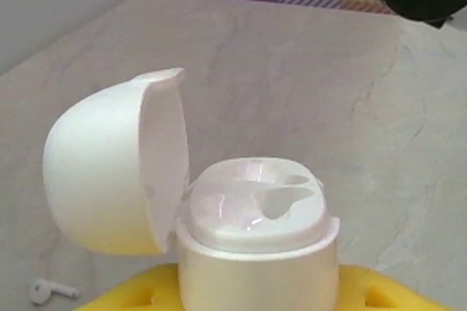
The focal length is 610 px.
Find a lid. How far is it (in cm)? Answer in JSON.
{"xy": [116, 164], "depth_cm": 6.8}
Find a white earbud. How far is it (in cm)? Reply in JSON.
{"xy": [40, 291], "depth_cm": 42.5}
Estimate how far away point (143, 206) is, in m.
0.069
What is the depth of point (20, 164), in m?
0.552
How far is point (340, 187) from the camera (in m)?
0.500
